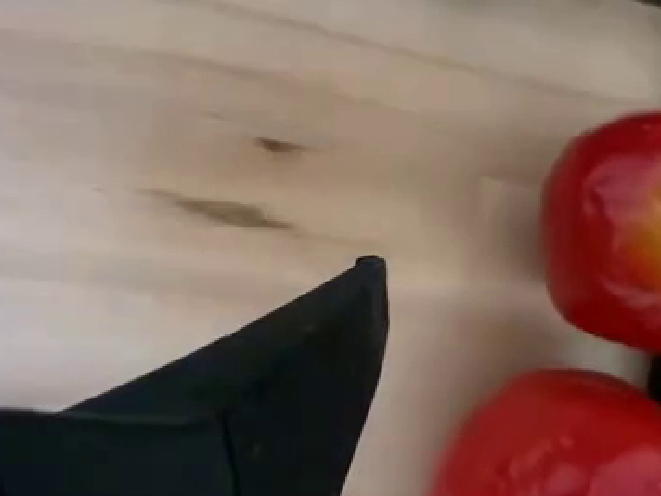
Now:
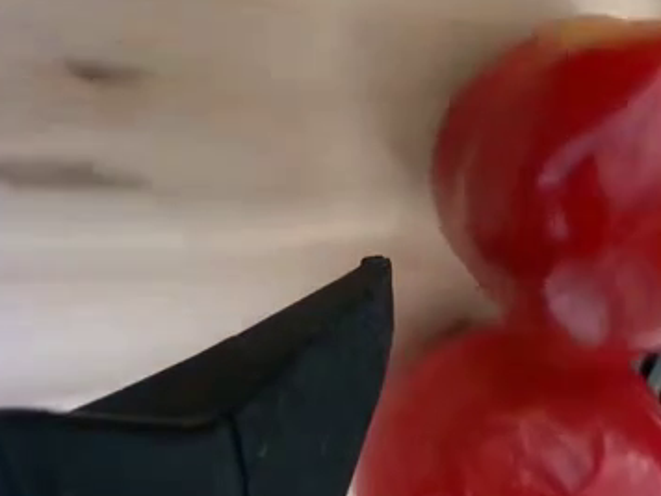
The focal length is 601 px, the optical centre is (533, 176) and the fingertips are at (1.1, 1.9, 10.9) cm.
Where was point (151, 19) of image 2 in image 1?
[312, 115]
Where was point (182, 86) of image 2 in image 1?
[333, 159]
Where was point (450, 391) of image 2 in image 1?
[498, 418]
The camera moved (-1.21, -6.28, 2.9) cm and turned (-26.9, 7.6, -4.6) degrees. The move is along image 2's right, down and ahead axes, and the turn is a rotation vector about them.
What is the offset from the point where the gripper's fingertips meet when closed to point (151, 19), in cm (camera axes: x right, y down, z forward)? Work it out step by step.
In image 1: (312, 115)
Lens distortion: small
Corrected for the turn = (312, 115) rotated by (26.9, -7.6, 4.6) degrees = (180, -255)
Shift in y = -255 - 19 = -274 px
Pixels from centre = -255 - 176 = -431 px
Depth = (focal length · move down - pixels from centre · move ahead) / shift = (601 · (-6.28) - (-431) · 2.9) / (-274) = (-3774.28 - (-1249.9)) / (-274) = -2524.38 / (-274) = 9.2 cm
Right of the camera = (x - centre x) · depth / focal length = (151 - 533) · 9.2 / 601 = -5.8 cm
Down from the camera = (y - centre y) · depth / focal length = (19 - 176) · 9.2 / 601 = -2.4 cm
From the fingertips = (right, down, depth) - fingertips = (-5.8, -2.4, 9.2) - (1.1, 1.9, 10.9) = (-6.9, -4.3, -1.7) cm
Would the fingertips close on that exact spot? no
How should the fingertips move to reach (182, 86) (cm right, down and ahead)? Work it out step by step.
In image 1: (333, 159)
Lens distortion: small
Corrected for the turn = (333, 159) rotated by (26.9, -7.6, 4.6) degrees = (215, -187)
Shift in y = -187 - 86 = -273 px
Pixels from centre = -187 - 176 = -363 px
Depth = (focal length · move down - pixels from centre · move ahead) / shift = (601 · (-6.28) - (-363) · 2.9) / (-273) = (-3774.28 - (-1052.7)) / (-273) = -2721.58 / (-273) = 10.0 cm
Right of the camera = (x - centre x) · depth / focal length = (182 - 533) · 10.0 / 601 = -5.8 cm
Down from the camera = (y - centre y) · depth / focal length = (86 - 176) · 10.0 / 601 = -1.5 cm
From the fingertips = (right, down, depth) - fingertips = (-5.8, -1.5, 10.0) - (1.1, 1.9, 10.9) = (-6.9, -3.4, -0.9) cm
Would the fingertips close on that exact spot? no
